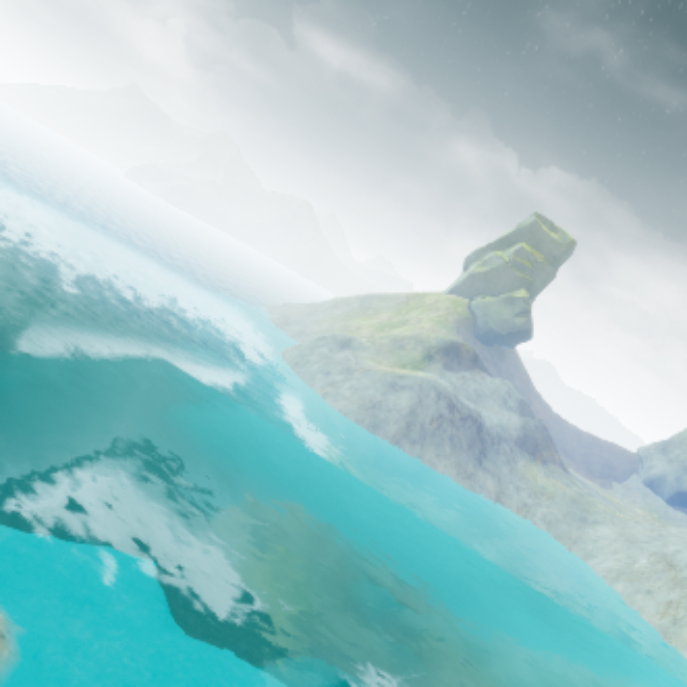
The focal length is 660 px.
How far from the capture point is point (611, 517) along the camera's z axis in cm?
4430

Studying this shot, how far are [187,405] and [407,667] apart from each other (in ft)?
70.0

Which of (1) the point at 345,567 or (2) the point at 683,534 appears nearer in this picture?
(1) the point at 345,567

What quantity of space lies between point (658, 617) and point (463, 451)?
14.9 metres

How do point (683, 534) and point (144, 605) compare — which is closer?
point (144, 605)

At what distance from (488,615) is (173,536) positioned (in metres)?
15.5

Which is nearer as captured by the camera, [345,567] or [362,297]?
[345,567]

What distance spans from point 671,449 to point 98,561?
64506mm

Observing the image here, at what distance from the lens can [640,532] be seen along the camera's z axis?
138 ft

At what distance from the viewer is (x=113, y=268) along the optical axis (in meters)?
76.6

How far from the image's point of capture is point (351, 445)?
42.3m

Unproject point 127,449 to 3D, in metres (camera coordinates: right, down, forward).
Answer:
(-11.67, 5.63, 38.05)

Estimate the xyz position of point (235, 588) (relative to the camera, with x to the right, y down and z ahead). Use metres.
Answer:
(-4.77, 11.06, 31.91)

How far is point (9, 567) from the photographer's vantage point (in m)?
13.8

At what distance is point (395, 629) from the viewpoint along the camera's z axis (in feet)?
99.1

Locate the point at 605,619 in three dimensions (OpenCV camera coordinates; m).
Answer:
(14.07, 14.56, 35.82)

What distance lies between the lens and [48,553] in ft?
48.7

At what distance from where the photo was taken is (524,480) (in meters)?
46.5

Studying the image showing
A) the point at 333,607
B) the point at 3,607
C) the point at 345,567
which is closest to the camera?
the point at 3,607

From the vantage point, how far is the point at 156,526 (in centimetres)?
3354

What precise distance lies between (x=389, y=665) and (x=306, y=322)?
165 ft

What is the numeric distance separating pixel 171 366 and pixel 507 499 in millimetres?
26419

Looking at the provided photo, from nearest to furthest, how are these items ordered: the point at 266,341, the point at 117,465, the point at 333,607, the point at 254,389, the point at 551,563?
the point at 333,607, the point at 117,465, the point at 551,563, the point at 254,389, the point at 266,341
